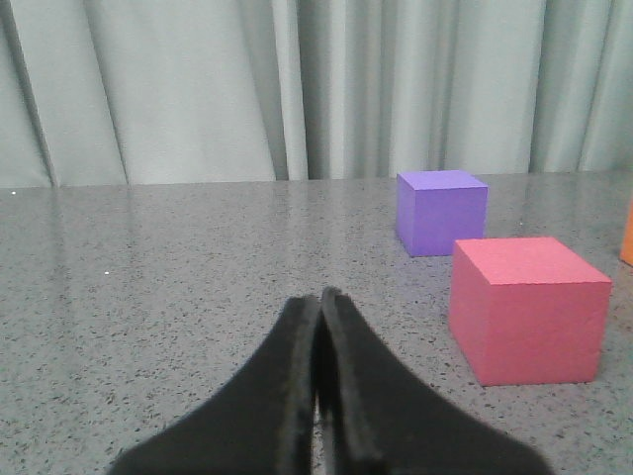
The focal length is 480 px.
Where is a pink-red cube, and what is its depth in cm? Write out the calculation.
Position in the image: (528, 311)
Endpoints: (449, 311), (607, 311)
Apparent size = 607 - 449 = 158 px
True size ~ 8.6 cm
Distance = focal length * true size / apparent size = 480 * 8.6 / 158 = 26.1 cm
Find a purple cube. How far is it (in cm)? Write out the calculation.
Position in the image: (440, 203)
Endpoints: (397, 213), (485, 213)
Apparent size = 485 - 397 = 88 px
True size ~ 7.8 cm
Distance = focal length * true size / apparent size = 480 * 7.8 / 88 = 42.5 cm
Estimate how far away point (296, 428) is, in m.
0.067
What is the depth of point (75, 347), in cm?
29.5
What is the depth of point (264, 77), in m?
0.637
